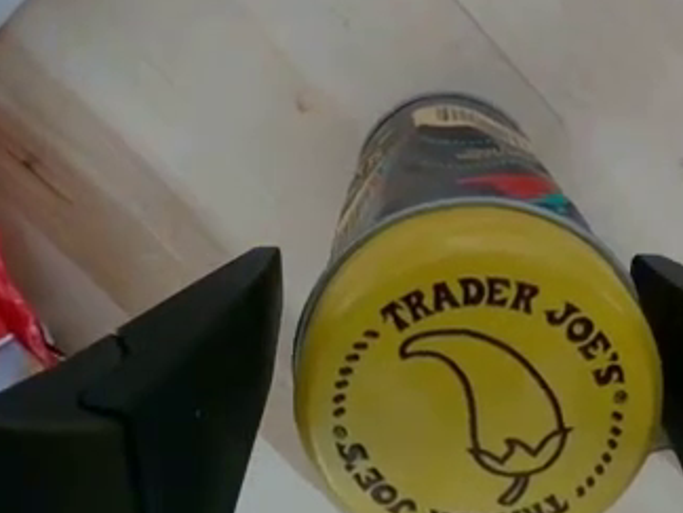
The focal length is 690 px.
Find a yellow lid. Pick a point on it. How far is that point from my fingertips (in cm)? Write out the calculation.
Where the fingertips would meet: pixel (460, 278), depth ≈ 10.9 cm
Yellow lid: pixel (477, 383), depth ≈ 8.3 cm
Ahead = object depth − fingertip depth = 8.3 − 10.9 = -2.6 cm
Right of the fingertips ≈ 0.0 cm
Down from the fingertips ≈ 0.9 cm
Total distance = √(ahead² + right² + down²) = √((-2.6)² + 0.0² + 0.9²) = 2.8 cm
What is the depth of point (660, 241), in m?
0.193
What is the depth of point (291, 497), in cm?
21.9
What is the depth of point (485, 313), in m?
0.081
